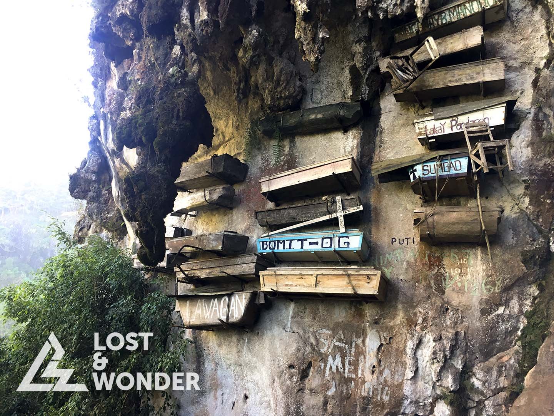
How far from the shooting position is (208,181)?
656 centimetres

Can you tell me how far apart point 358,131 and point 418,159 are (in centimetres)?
136

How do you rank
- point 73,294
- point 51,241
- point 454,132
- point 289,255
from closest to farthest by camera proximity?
point 454,132 < point 289,255 < point 73,294 < point 51,241

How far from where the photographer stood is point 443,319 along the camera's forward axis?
422 cm

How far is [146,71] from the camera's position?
8.56m

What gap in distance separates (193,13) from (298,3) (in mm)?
2559

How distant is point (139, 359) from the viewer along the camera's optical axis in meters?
5.57

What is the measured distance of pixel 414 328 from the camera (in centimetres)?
434

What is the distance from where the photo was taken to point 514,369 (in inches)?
150

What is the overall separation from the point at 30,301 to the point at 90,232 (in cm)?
388

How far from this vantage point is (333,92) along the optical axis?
19.2ft

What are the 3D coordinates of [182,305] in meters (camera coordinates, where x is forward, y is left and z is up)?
(5.91, 1.64, -1.69)

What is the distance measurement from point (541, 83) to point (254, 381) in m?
5.69

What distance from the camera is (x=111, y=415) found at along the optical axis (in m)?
5.24

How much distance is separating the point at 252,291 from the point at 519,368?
11.4 feet

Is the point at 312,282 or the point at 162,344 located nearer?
the point at 312,282

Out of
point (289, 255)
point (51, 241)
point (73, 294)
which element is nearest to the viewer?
point (289, 255)

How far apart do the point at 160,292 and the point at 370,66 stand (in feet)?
17.6

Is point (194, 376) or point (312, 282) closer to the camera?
point (312, 282)

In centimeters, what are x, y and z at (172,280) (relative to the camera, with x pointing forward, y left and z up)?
(709, 216, -151)

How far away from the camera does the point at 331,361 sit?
15.5ft

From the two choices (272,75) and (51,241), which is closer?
(272,75)

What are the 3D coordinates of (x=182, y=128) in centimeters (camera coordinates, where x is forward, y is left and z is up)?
(676, 186, 157)
